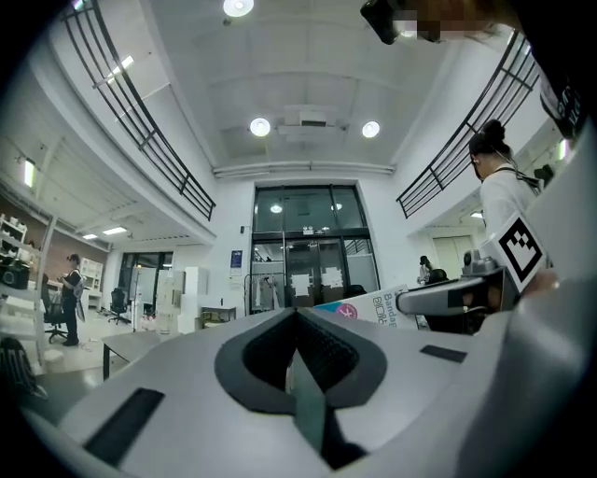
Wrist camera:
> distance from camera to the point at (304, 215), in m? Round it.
Somewhere near 4.19 m.
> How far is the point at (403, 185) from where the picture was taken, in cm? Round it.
Looks like 374 cm.
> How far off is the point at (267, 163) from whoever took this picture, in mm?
It's about 3839 mm away.
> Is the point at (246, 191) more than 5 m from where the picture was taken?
no
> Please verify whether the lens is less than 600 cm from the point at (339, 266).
yes
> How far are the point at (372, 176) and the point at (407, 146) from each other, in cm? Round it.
The distance is about 156 cm.
